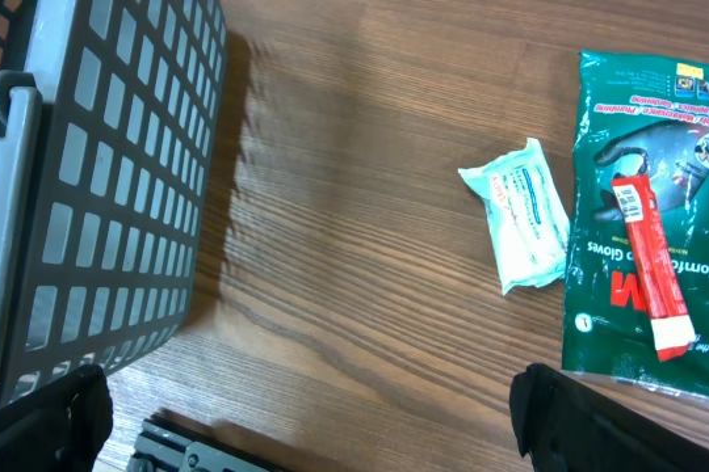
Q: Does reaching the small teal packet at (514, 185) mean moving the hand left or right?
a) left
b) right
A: b) right
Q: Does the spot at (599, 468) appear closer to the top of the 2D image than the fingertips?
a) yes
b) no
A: b) no
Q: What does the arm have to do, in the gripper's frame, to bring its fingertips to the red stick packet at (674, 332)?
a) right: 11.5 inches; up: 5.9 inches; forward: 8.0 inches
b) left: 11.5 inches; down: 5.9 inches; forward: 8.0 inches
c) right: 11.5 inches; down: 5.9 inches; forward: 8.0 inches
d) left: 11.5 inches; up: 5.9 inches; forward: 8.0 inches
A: c) right: 11.5 inches; down: 5.9 inches; forward: 8.0 inches
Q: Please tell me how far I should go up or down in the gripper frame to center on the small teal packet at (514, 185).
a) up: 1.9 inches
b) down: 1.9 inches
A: b) down: 1.9 inches
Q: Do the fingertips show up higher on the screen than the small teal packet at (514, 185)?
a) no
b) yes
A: a) no
